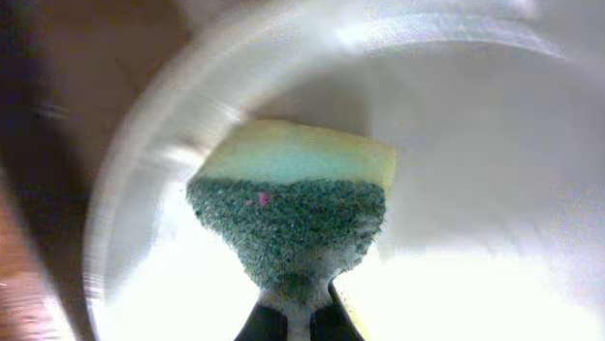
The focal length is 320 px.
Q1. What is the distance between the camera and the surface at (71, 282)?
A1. It's 4.0 in away.

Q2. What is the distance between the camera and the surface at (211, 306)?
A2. It's 4.3 in away.

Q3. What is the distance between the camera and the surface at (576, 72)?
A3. It's 3.1 in away.

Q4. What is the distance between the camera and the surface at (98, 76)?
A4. It's 3.5 in away.

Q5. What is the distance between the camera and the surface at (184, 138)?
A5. It's 3.6 in away.

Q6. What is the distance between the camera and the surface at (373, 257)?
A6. It's 3.8 in away.

